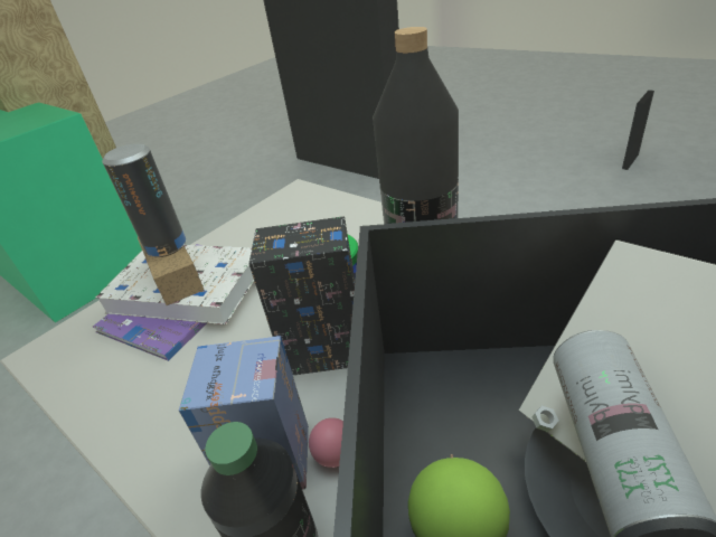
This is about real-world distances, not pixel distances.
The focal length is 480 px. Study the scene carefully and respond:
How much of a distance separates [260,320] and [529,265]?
0.340 metres

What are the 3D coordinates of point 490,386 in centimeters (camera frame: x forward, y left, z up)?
(48.9, -13.6, -12.1)

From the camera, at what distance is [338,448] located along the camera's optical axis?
419mm

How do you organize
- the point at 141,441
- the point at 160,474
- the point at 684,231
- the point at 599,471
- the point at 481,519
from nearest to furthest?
the point at 599,471, the point at 481,519, the point at 684,231, the point at 160,474, the point at 141,441

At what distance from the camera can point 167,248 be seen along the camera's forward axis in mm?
601

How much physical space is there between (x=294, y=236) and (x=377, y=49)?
2135 mm

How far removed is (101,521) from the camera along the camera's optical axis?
134.0 cm

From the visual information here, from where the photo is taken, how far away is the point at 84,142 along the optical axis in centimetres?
195.8

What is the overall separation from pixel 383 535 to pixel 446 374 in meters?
0.176

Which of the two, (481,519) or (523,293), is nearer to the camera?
(481,519)

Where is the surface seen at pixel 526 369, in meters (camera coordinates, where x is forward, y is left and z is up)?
(0.500, -0.176, -0.106)

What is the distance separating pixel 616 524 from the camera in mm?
256

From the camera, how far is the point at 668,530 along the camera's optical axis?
0.789 ft

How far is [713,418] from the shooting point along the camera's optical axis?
29.9cm

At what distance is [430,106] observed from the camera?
45.5 centimetres

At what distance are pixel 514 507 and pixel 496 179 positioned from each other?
242.3cm

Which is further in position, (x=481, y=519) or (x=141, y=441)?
(x=141, y=441)

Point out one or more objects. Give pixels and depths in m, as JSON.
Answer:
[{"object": "book", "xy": [200, 307], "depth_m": 0.597}, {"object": "nut", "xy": [548, 414], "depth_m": 0.381}, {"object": "ball", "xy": [327, 442], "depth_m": 0.419}, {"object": "box", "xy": [175, 275], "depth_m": 0.586}]
